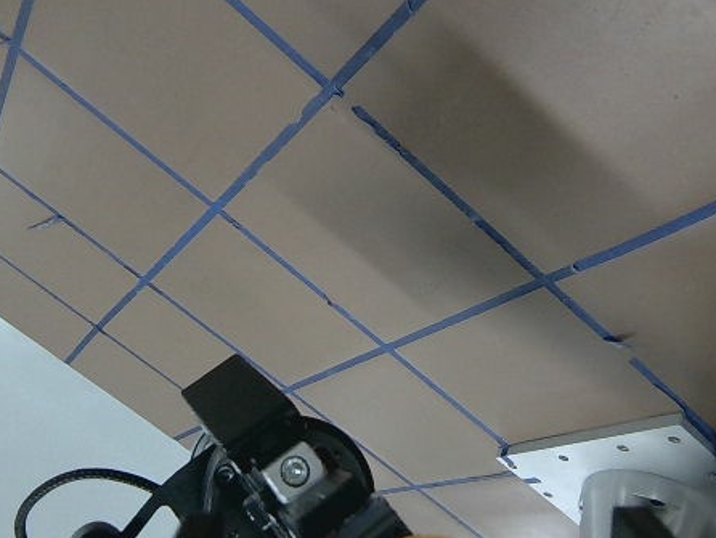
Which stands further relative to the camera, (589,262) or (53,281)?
(53,281)

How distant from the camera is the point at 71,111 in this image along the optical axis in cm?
73.9

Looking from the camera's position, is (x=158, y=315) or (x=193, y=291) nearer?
(x=193, y=291)

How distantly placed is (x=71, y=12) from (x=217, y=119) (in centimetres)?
15.0

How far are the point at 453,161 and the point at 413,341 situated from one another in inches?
10.27

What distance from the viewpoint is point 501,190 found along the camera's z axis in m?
0.570

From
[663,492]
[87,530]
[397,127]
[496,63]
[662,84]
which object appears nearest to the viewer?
[87,530]

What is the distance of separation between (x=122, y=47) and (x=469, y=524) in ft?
2.564

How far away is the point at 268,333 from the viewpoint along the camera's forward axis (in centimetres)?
89.8

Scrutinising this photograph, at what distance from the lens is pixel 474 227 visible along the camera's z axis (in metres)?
0.613

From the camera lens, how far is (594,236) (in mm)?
563

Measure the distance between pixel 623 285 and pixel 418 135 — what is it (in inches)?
7.86

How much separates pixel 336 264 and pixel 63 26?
12.81 inches

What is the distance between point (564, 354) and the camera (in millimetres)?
682

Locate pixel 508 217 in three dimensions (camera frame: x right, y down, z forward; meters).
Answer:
(0.118, -0.041, 0.589)

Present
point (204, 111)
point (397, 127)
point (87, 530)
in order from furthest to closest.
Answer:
point (204, 111)
point (397, 127)
point (87, 530)

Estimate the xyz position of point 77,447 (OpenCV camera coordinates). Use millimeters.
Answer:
(-532, 339, 1412)

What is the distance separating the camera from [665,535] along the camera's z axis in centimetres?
13.5

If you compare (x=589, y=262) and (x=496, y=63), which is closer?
(x=496, y=63)

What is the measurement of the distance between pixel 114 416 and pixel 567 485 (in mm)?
974

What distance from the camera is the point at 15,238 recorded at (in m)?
1.010

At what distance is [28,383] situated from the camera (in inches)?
55.57

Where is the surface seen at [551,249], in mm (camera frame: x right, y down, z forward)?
(154, -15, 592)
